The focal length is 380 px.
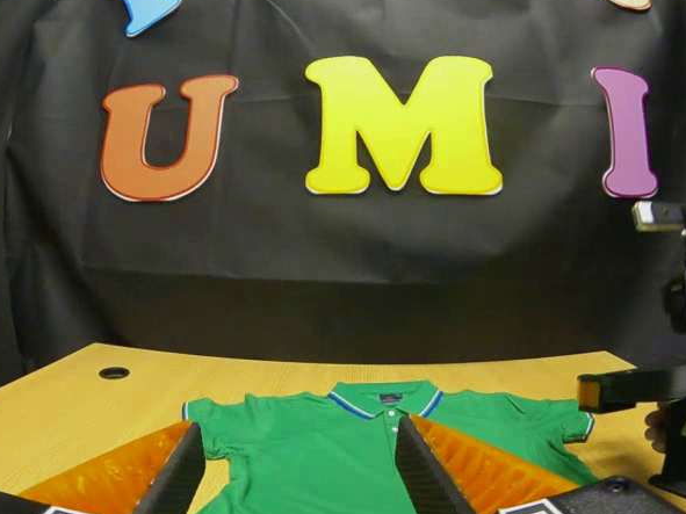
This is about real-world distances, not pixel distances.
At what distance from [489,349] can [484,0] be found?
756 mm

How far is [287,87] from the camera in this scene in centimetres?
55.3

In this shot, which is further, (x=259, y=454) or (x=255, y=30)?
(x=255, y=30)

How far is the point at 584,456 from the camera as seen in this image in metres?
0.296

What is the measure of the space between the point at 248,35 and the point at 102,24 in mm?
377

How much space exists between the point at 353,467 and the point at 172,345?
1.381 ft

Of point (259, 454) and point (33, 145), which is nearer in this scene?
point (259, 454)

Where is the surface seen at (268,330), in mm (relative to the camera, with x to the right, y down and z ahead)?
(-120, 136, 588)

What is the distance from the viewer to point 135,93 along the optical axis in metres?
0.554

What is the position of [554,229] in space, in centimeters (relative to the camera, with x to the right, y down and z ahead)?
(36.1, -5.3, 56.0)

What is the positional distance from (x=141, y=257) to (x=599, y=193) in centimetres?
82.5

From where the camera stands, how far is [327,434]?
1.275ft

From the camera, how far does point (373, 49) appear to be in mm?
543

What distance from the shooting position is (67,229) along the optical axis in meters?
0.559

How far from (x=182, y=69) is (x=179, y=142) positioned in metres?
0.169

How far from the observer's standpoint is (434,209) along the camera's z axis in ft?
1.832

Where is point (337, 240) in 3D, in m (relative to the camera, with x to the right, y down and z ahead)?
(-0.008, -0.028, 0.564)

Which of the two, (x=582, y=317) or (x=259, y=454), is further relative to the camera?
(x=582, y=317)

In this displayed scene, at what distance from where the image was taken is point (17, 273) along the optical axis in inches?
21.93

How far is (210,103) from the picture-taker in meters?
0.555

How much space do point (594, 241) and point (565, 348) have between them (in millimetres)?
229
